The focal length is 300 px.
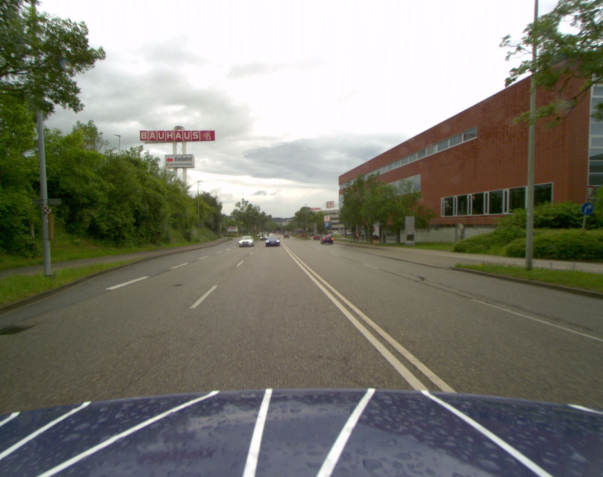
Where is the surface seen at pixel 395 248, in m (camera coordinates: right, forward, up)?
(9.79, 33.89, -1.01)

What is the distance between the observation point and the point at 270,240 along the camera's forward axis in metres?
38.7

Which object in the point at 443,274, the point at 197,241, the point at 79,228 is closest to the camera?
the point at 443,274

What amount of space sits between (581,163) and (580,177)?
1069 mm

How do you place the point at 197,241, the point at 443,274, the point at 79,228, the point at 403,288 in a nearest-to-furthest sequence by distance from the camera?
the point at 403,288 → the point at 443,274 → the point at 79,228 → the point at 197,241

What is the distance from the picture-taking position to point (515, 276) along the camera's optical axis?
38.0ft

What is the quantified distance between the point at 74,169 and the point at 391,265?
21.2m

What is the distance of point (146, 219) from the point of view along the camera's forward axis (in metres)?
27.5

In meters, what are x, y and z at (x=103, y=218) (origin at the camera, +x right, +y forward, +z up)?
(-15.50, 21.98, 1.51)

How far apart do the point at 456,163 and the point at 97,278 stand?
4128 cm

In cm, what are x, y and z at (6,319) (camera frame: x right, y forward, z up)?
(-639, 590, -174)

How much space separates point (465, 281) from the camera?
11511 mm

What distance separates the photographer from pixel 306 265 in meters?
16.2

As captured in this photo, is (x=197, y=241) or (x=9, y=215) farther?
(x=197, y=241)

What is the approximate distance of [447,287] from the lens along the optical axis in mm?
10293

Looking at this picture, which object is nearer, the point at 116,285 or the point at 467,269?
the point at 116,285

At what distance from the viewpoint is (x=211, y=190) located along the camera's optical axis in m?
74.5

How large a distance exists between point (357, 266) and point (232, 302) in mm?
9746

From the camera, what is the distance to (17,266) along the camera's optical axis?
12.5m

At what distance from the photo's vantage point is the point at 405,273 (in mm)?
13469

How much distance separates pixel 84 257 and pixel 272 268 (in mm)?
12263

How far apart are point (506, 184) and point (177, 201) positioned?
1504 inches

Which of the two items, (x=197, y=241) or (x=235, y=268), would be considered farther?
(x=197, y=241)
